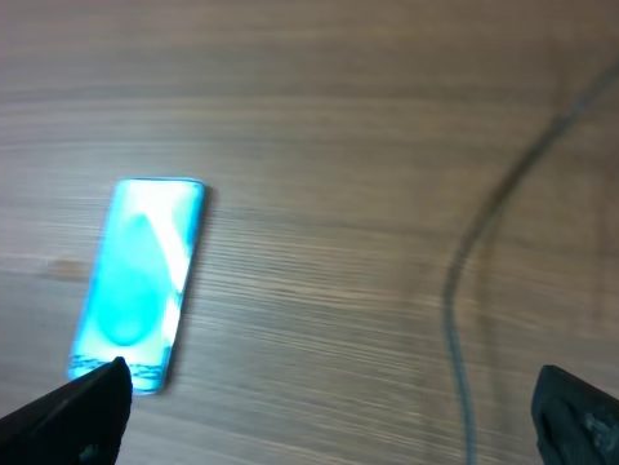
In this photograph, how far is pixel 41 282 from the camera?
321 millimetres

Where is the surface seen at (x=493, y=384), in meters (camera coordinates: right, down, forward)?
(0.102, 0.084, 0.226)

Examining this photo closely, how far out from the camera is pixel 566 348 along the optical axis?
0.728ft

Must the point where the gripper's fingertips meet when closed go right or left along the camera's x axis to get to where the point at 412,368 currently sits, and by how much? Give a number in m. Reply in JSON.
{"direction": "right", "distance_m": 0.054}

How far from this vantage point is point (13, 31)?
423 millimetres

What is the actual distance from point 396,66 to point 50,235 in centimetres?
29.3

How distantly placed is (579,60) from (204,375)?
32.4 centimetres

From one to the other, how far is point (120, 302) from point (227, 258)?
7.8 centimetres

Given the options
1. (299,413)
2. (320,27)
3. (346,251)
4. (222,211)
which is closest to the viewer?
(299,413)

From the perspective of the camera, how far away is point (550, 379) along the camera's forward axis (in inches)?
3.38

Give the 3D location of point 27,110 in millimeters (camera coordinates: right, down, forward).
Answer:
(-250, -109, 383)

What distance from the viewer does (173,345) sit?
27.9cm

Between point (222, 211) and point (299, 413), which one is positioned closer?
point (299, 413)

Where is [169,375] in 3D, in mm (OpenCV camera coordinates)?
(-90, 92, 274)

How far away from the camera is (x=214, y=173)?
1.028 feet

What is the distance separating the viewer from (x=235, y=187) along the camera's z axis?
305mm

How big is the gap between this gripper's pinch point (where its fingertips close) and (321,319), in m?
0.167

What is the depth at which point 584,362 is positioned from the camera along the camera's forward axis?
0.218m

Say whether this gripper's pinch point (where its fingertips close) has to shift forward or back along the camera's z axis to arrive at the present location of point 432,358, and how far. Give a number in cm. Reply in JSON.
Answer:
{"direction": "forward", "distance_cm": 14.3}

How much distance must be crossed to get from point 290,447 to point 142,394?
0.104 metres

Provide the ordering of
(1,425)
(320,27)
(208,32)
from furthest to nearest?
(208,32) → (320,27) → (1,425)

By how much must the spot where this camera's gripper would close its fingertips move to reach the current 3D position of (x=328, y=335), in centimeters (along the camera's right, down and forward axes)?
(0.7, 2.8, 16.2)

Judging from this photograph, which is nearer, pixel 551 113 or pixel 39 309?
pixel 551 113

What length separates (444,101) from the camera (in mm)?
287

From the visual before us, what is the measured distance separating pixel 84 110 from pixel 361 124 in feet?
0.793

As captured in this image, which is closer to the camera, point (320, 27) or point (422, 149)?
point (422, 149)

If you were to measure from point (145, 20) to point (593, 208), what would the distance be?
0.393 m
